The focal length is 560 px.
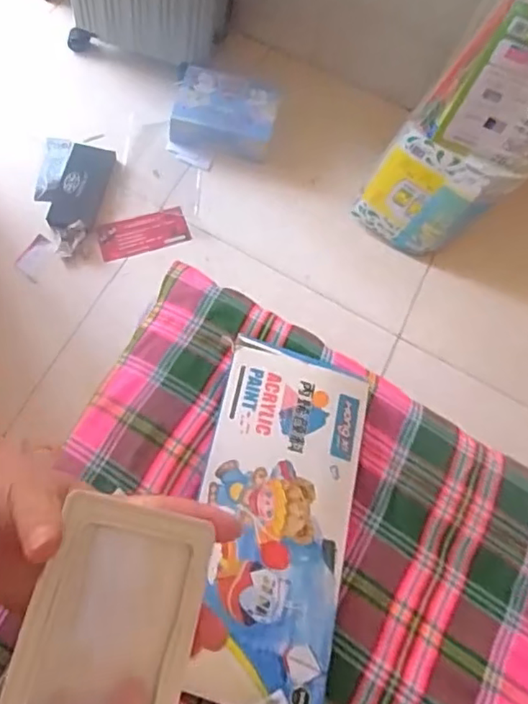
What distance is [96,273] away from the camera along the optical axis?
1.21 meters

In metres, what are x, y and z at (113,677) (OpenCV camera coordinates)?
(-0.078, 0.150, 0.306)

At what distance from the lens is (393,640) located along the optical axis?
2.048ft

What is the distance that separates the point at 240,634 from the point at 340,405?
227mm

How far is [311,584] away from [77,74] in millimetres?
1389

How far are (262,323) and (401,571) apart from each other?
0.899 feet

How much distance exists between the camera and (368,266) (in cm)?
134.6

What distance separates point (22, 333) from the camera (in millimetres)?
1169

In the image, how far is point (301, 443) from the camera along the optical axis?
613mm

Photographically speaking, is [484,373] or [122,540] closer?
[122,540]

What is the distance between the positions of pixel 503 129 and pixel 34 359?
103.5 centimetres

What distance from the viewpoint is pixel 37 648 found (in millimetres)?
287

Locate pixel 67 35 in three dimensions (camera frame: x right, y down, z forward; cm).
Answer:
(-55.2, -90.0, 137.5)

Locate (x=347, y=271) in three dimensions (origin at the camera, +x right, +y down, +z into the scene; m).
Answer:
(0.181, -0.211, 1.353)

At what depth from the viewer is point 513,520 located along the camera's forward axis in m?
0.67

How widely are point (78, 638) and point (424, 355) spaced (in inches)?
42.90

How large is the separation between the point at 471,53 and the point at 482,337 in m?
0.58

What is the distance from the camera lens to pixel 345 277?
53.22 inches

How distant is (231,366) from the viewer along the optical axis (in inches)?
24.60
